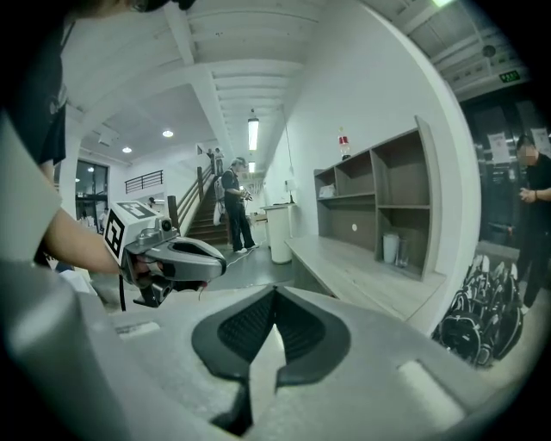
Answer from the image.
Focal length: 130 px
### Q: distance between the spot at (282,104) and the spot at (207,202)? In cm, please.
372.7 cm

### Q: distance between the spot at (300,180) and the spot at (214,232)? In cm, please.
245.3 cm

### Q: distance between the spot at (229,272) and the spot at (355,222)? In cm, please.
149.0 cm

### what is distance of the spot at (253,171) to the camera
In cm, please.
431.5 cm

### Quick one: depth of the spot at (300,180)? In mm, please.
1782 mm

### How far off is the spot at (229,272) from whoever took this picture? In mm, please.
1525 mm

